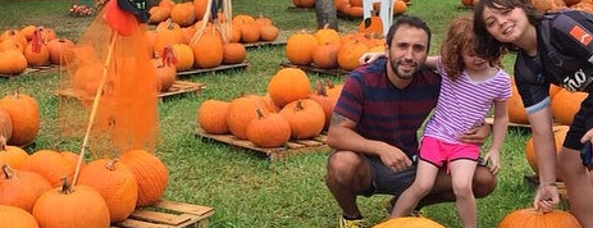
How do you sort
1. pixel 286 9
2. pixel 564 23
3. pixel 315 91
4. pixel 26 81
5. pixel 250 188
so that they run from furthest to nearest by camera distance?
pixel 286 9
pixel 26 81
pixel 315 91
pixel 250 188
pixel 564 23

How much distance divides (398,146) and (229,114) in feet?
6.98

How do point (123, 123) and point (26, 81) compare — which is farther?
point (26, 81)

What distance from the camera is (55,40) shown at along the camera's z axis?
964cm

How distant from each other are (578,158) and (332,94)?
2.79 m

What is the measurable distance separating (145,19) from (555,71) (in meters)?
2.04

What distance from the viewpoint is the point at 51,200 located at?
12.2ft

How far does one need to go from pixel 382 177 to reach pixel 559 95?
2.51 metres

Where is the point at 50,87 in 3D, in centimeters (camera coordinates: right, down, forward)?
(-246, -26, 829)

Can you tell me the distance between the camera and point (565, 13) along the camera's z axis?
3.32m

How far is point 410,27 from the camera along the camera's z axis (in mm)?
3817

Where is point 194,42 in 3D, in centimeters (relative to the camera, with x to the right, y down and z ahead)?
(-107, -74, 875)

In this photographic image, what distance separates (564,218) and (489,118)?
2.81 meters

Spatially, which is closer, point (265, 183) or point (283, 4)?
point (265, 183)

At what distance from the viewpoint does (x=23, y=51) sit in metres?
9.13

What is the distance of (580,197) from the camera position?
3714mm

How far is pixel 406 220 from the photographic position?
126 inches

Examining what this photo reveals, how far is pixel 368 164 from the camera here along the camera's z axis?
4.03 metres

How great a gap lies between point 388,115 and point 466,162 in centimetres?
42

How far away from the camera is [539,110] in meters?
3.56

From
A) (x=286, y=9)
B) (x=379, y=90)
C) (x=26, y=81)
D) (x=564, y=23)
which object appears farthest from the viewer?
(x=286, y=9)

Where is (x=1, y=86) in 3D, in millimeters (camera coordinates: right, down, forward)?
(-2956, -277, 8313)

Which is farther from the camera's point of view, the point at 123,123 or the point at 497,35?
the point at 123,123
